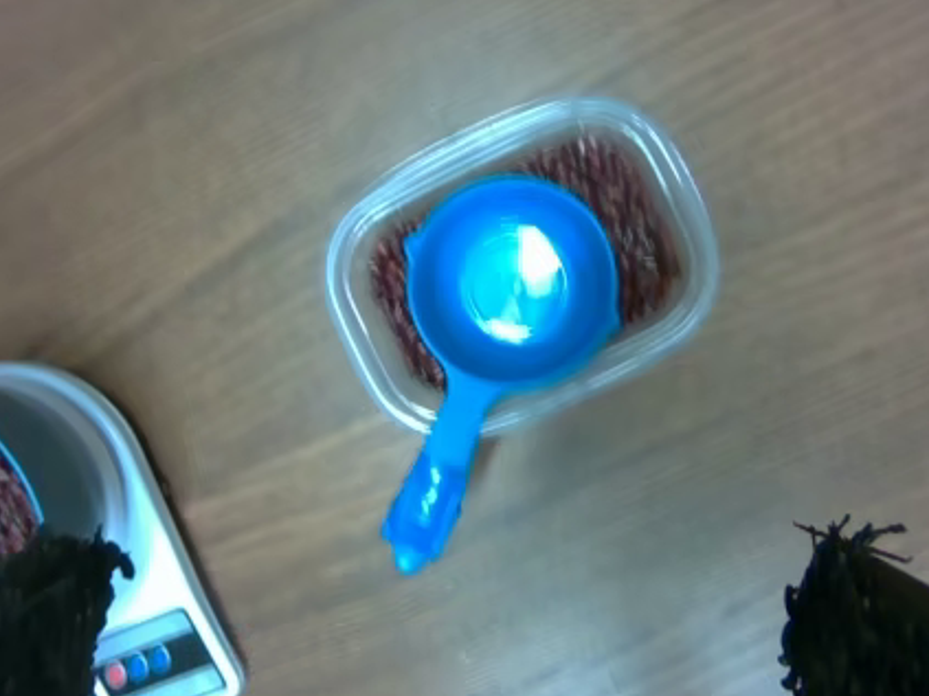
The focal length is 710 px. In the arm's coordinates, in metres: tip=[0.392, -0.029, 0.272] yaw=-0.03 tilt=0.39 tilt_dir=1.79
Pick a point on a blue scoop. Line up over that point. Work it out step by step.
Blue scoop: pixel (512, 264)
Where the gripper would land: (511, 369)
Gap right in the image ≈ -0.001 m
Gap up in the image ≈ 0.044 m
Image right, in the arm's axes = (cos(yaw), sin(yaw)) = (cos(-0.03), sin(-0.03)) = (1.000, -0.030)
Image up, in the arm's axes = (-sin(yaw), cos(yaw)) = (0.030, 1.000)
Move = gap right × image right + gap up × image up = -0.001 × (1.000, -0.030) + 0.044 × (0.030, 1.000) = (0.000, 0.044) m
New position = tip + move = (0.392, -0.029) + (0.000, 0.044) = (0.392, 0.015) m
Distance to move = √(0.000² + 0.044²) = 0.044 m
Lined up before the move (within 0.02 m)? 0.044 ≥ 0.02, so no
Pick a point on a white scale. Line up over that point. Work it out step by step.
White scale: pixel (165, 657)
Where the gripper would land: (511, 369)
Gap right in the image ≈ -0.189 m
Gap up in the image ≈ -0.170 m
Image right, in the arm's axes = (cos(yaw), sin(yaw)) = (cos(-0.03), sin(-0.03)) = (1.000, -0.030)
Image up, in the arm's axes = (-sin(yaw), cos(yaw)) = (0.030, 1.000)
Move = gap right × image right + gap up × image up = -0.189 × (1.000, -0.030) + (-0.170) × (0.030, 1.000) = (-0.194, -0.164) m
New position = tip + move = (0.392, -0.029) + (-0.194, -0.164) = (0.198, -0.193) m
Distance to move = √((-0.194)² + (-0.164)²) = 0.254 m
Lined up before the move (within 0.02 m)? 0.254 ≥ 0.02, so no
